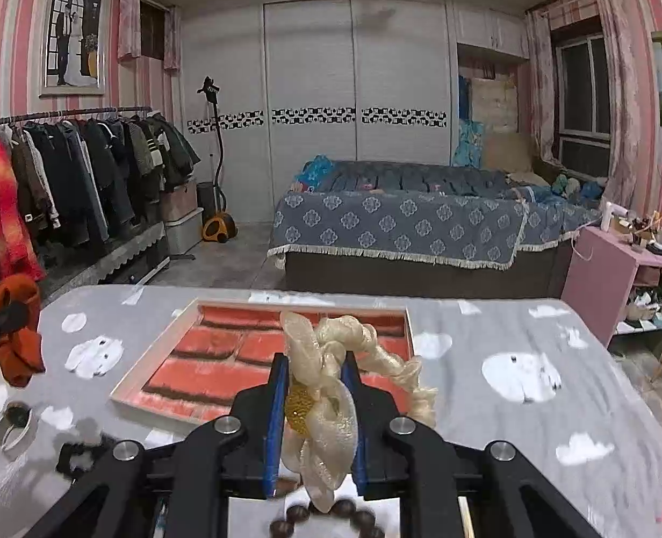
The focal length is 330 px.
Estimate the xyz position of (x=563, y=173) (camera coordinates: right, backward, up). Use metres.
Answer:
(2.188, -2.451, 0.906)

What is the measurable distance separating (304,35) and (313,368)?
3678 mm

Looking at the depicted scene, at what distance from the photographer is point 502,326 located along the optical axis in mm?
454

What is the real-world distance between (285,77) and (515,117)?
2559 mm

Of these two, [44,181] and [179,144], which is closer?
[44,181]

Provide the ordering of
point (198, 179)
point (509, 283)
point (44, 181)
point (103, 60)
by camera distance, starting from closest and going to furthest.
point (44, 181), point (509, 283), point (103, 60), point (198, 179)

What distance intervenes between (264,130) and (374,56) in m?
1.414

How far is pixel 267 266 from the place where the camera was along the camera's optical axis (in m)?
2.579

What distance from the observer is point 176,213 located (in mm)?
2718

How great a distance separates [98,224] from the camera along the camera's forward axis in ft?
4.935

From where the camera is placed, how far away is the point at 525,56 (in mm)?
2642

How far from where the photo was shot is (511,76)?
2968 mm

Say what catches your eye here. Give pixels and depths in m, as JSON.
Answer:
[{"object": "table", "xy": [525, 413], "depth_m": 0.296}, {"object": "cream scrunchie", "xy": [326, 423], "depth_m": 0.087}, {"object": "tray", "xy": [160, 364], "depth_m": 0.388}]

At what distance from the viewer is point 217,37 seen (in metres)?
2.815

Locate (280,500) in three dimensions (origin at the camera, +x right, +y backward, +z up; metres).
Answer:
(-0.040, -0.229, -0.196)

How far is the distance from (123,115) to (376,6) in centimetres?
267.3

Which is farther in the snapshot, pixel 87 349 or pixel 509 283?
pixel 509 283

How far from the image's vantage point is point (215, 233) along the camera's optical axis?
3141mm
